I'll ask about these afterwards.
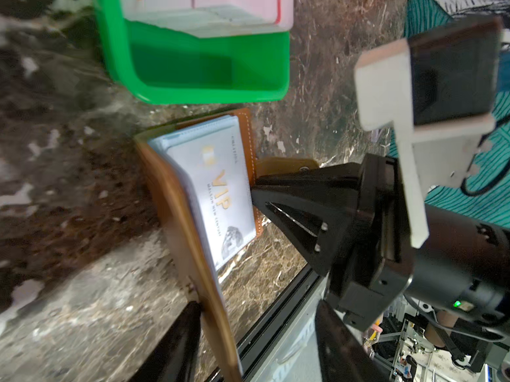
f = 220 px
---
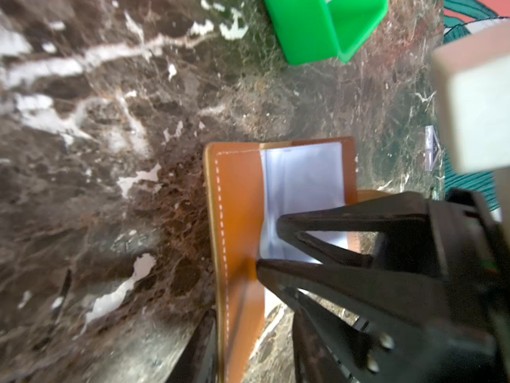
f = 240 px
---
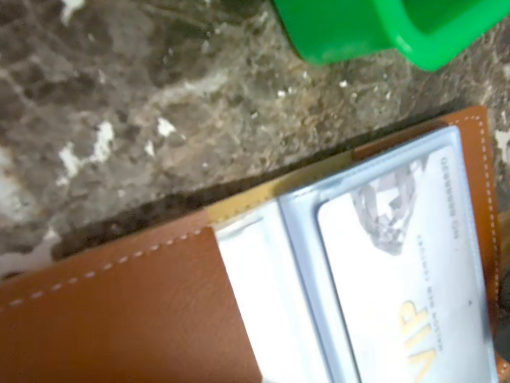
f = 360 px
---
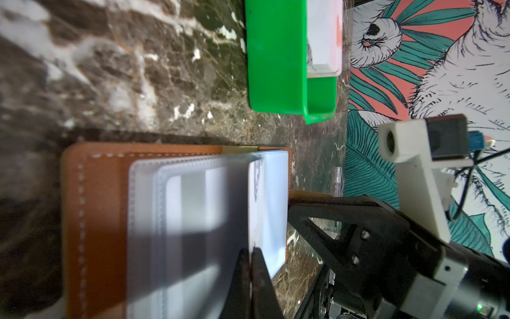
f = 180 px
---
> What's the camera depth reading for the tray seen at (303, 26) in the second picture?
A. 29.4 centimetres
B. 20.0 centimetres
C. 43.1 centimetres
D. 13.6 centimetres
D.
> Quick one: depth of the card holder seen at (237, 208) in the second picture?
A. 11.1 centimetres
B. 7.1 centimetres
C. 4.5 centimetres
A.
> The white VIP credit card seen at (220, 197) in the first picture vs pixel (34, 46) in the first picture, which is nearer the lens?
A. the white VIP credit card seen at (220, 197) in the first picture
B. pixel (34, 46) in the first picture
B.
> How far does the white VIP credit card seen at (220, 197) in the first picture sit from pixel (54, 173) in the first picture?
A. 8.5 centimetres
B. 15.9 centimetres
A.
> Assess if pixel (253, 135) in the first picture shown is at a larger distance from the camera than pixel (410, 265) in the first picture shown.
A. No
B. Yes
B.
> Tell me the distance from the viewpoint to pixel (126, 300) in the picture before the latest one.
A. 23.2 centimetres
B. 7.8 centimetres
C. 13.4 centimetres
B.
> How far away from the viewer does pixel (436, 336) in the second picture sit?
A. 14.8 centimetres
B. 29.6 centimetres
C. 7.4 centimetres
C.
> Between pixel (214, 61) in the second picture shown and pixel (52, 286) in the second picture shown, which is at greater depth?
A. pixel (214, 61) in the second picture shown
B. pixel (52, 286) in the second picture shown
A.
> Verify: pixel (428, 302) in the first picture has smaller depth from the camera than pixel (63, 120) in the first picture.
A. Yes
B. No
B.
